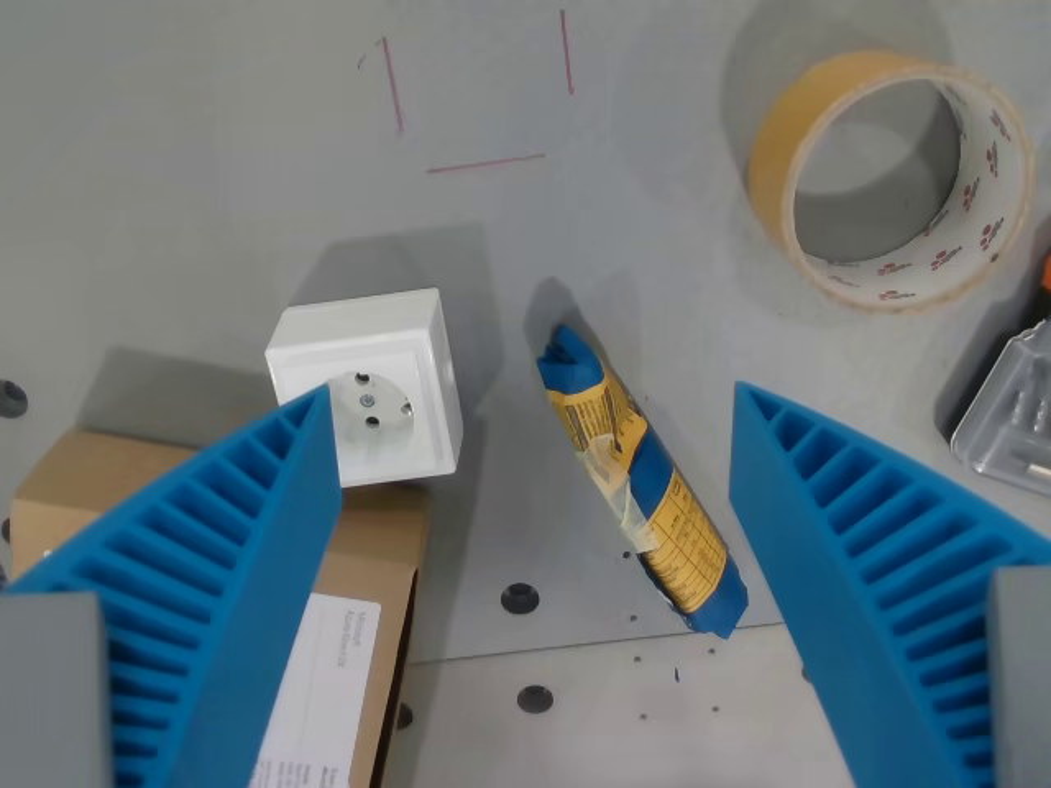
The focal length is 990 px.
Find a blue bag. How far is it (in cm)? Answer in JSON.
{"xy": [637, 485], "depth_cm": 40.5}
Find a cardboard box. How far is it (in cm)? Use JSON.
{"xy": [97, 493], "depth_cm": 38.3}
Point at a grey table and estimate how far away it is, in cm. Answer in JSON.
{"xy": [197, 164], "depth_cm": 37.5}
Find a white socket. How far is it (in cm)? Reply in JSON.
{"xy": [375, 386], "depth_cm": 37.9}
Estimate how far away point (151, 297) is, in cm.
39.7
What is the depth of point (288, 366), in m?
0.36
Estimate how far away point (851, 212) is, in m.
0.39
